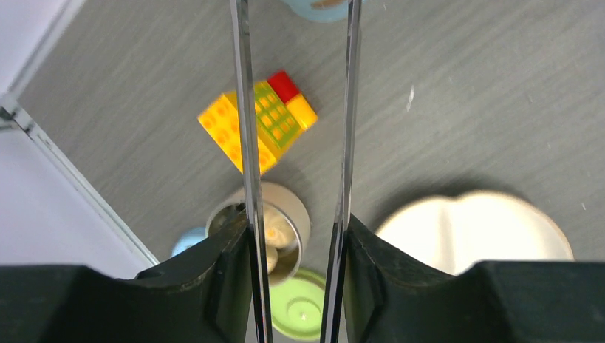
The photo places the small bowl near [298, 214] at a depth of 36.9 centimeters.
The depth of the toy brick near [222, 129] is 24.8 centimeters.
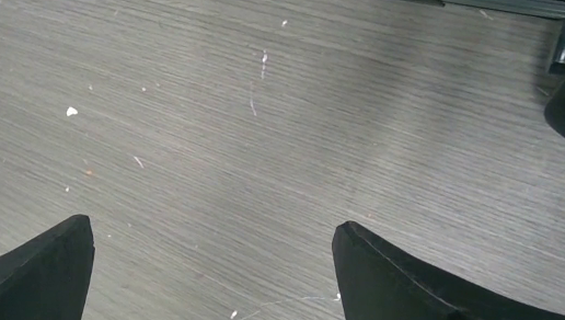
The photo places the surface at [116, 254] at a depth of 35.0 centimeters.
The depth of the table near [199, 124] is 29.6 centimeters.
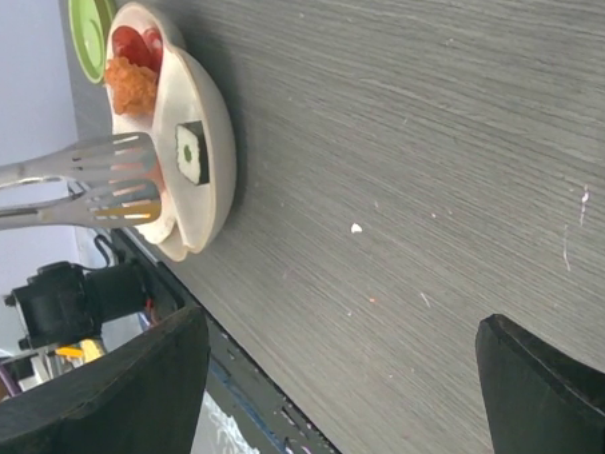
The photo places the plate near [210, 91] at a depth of 42.4 centimeters.
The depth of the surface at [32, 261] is 96.4 centimeters.
